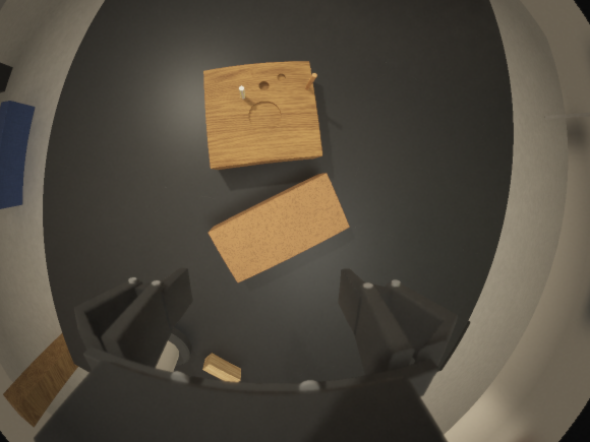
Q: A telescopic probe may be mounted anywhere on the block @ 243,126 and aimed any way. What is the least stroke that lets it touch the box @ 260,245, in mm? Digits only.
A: 22
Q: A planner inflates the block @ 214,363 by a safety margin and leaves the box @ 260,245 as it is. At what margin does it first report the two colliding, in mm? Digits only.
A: 177
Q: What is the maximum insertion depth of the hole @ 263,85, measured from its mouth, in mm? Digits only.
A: 7
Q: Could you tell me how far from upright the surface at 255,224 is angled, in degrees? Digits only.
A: 90
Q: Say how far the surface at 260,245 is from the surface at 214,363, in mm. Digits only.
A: 240
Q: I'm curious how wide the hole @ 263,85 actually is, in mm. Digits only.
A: 13
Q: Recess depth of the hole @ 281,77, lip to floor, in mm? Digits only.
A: 5
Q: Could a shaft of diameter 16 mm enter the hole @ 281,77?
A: No
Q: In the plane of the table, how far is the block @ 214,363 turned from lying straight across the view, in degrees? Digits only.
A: 42
